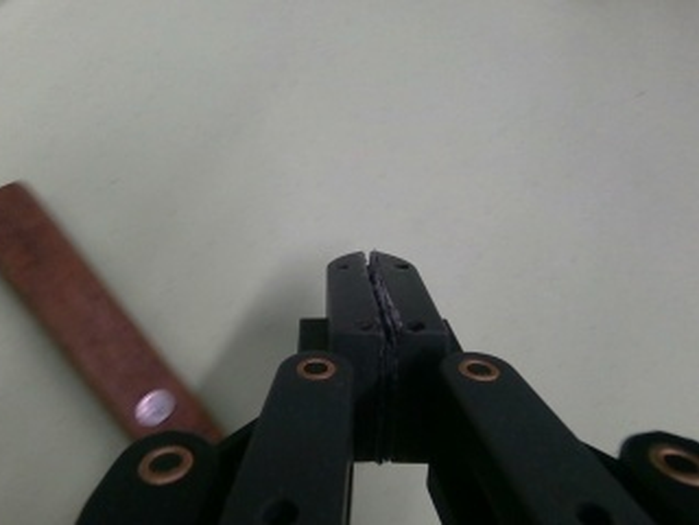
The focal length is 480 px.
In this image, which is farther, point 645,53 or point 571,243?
point 645,53

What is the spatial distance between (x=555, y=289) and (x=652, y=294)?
0.117 feet

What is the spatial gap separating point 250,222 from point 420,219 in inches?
1.97

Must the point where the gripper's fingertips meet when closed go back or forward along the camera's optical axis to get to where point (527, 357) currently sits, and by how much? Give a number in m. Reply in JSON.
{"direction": "forward", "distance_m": 0.018}

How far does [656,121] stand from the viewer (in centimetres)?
19.2

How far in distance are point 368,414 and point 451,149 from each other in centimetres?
10.5

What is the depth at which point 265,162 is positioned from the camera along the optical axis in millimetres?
135

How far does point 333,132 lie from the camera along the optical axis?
0.480ft

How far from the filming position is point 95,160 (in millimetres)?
121

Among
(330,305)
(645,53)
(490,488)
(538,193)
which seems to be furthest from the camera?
(645,53)

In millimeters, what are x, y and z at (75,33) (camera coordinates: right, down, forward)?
(-81, -67, 135)

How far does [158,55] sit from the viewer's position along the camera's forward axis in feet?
0.460

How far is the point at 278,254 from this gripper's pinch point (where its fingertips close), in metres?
0.027

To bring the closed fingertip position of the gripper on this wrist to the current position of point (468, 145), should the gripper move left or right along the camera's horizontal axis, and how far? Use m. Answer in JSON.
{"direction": "right", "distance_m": 0.036}

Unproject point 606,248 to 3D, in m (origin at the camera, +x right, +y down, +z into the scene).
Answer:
(0.083, -0.005, 0.157)

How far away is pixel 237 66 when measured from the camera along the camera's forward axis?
14.7cm

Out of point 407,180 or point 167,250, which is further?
point 407,180

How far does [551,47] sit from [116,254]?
0.181 metres

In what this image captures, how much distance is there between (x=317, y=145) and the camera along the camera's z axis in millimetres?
143

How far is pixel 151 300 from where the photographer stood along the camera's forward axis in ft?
0.363

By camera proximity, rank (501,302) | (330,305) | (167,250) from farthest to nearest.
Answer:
1. (501,302)
2. (167,250)
3. (330,305)

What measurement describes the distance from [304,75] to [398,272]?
0.089 metres

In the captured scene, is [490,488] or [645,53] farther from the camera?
[645,53]

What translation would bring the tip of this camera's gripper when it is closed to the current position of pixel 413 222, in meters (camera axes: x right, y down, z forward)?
(0.015, -0.019, 0.027)

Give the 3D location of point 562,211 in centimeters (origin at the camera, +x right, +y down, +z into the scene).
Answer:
(7.0, -1.7, 15.9)

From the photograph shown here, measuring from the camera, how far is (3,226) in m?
0.102

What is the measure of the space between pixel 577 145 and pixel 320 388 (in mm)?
151
